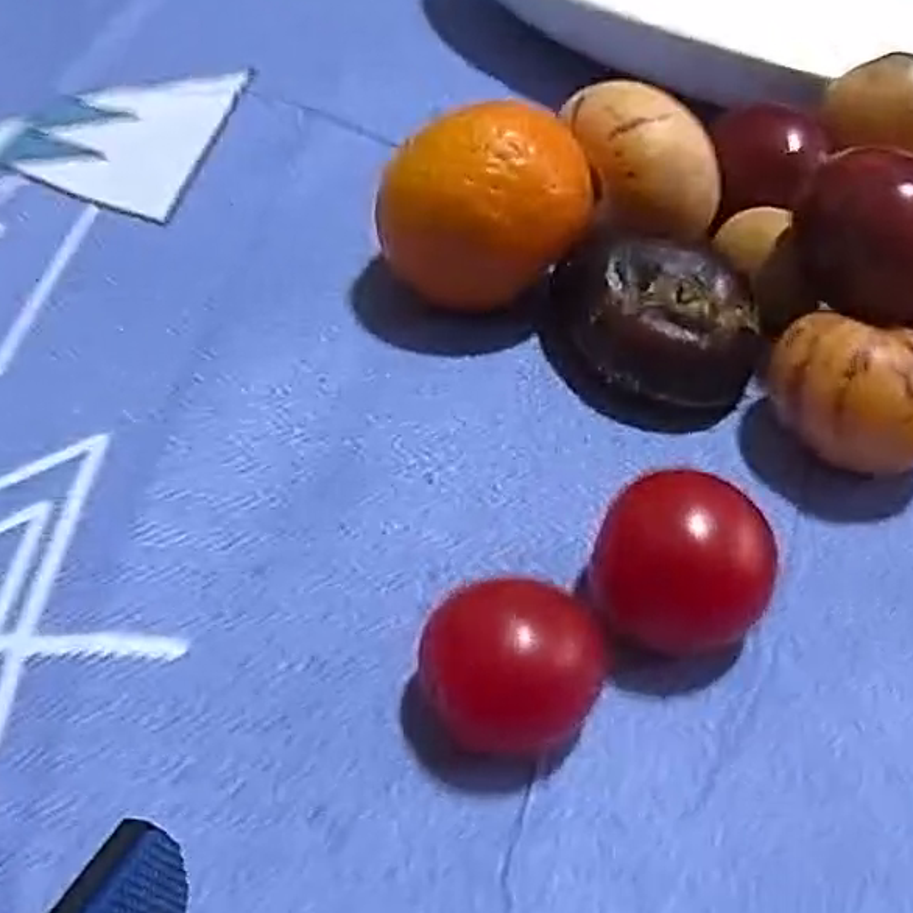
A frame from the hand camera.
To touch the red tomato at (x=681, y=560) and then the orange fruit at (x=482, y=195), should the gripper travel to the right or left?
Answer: left
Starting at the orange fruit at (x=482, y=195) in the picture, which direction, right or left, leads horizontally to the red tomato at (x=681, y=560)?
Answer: right
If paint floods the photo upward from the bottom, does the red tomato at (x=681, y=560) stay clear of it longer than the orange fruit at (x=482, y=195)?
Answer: no
